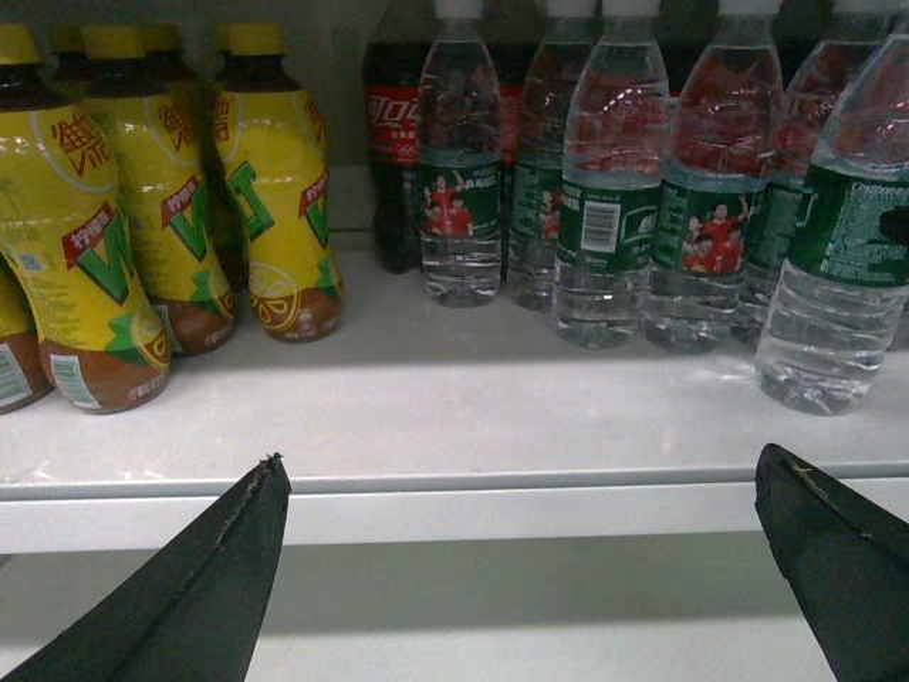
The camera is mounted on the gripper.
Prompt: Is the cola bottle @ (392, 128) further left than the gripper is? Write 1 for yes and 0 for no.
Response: 1

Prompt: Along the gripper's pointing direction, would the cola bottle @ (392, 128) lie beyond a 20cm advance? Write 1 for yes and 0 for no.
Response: 1

